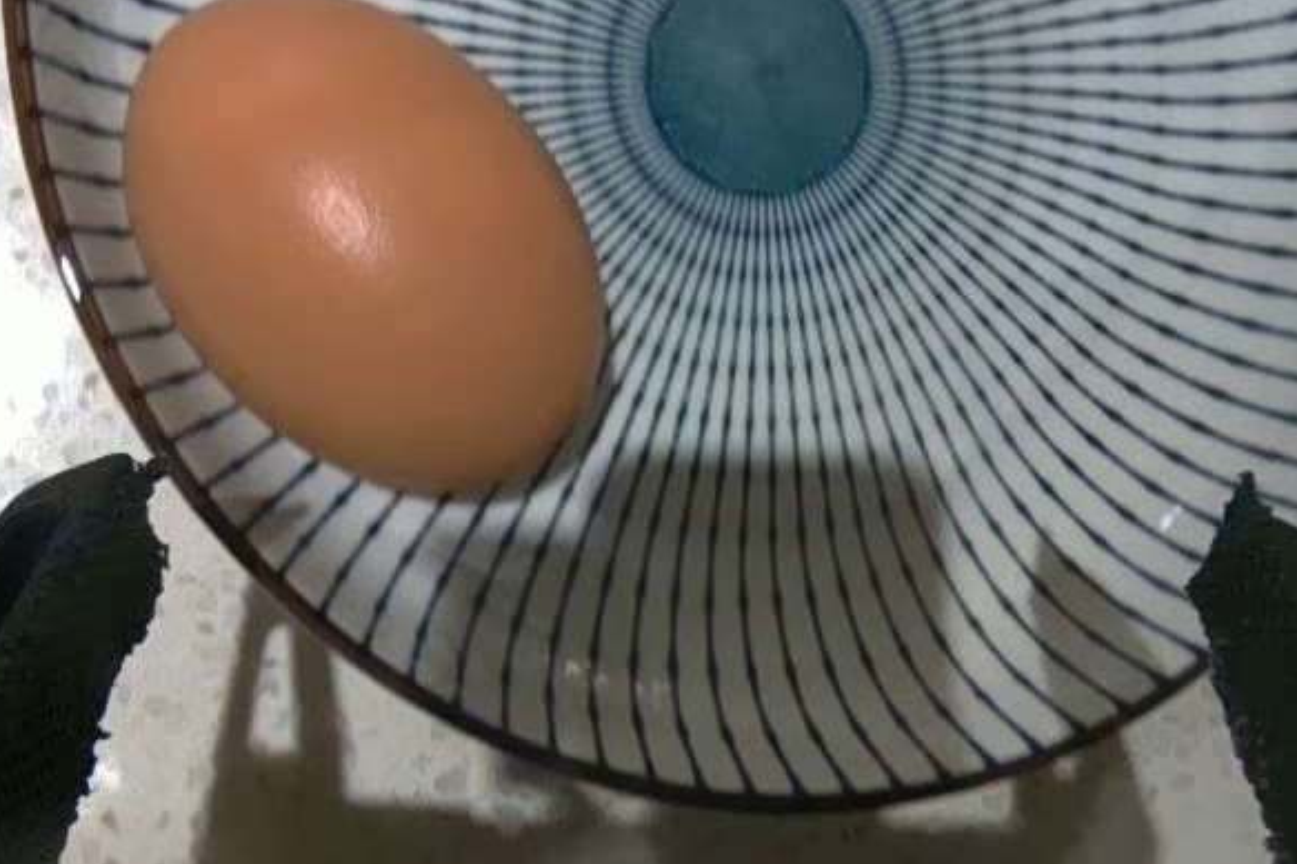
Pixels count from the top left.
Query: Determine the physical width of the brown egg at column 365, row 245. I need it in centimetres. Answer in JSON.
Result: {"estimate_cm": 5.7}
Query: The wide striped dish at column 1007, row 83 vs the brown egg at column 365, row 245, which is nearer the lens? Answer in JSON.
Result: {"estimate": "brown egg"}
